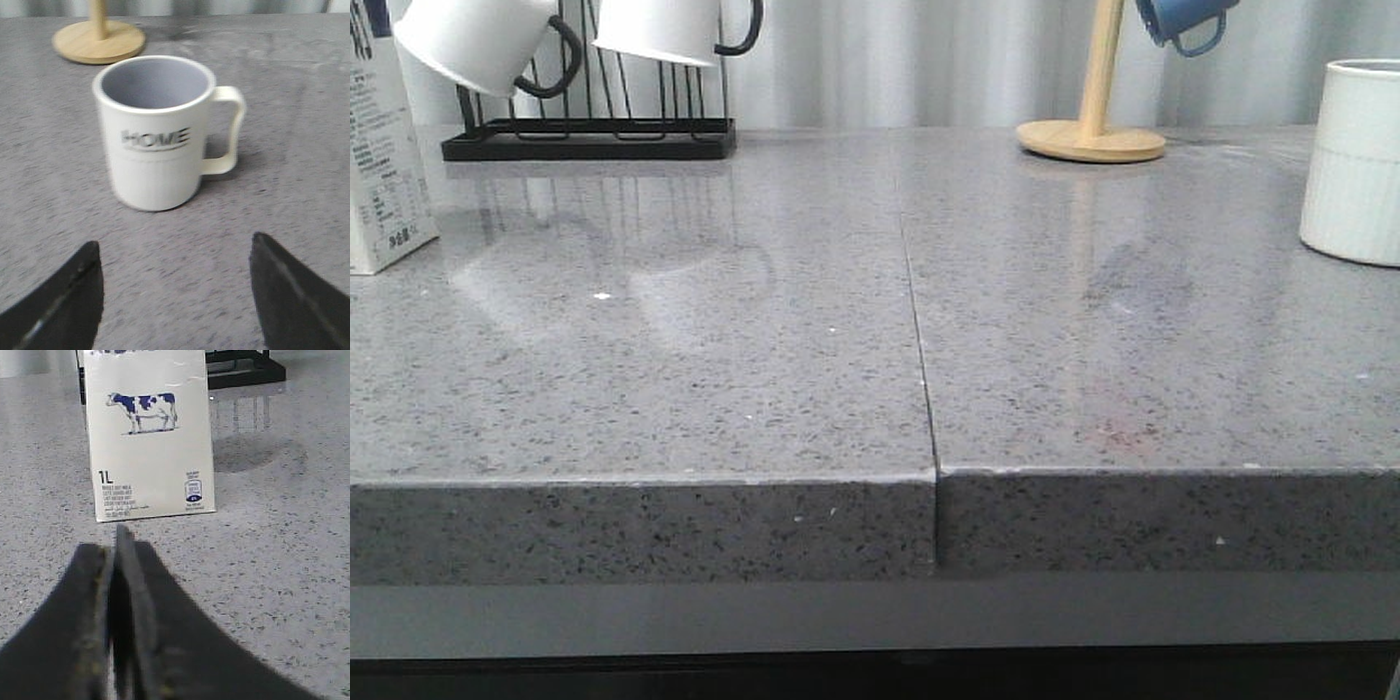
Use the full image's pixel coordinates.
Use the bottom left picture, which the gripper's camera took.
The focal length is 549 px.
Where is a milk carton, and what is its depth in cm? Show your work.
Location: (145, 365)
Edges: (84, 365), (204, 356)
Apparent size = √((204 − 84)² + (365 − 356)²) = 120 px
Actual size ≈ 6.5 cm
Distance from the camera = focal length × actual size / apparent size = 549 × 6.5 / 120 = 29.7 cm
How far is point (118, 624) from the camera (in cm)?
10.5
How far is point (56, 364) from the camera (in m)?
0.793
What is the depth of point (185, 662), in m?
0.071
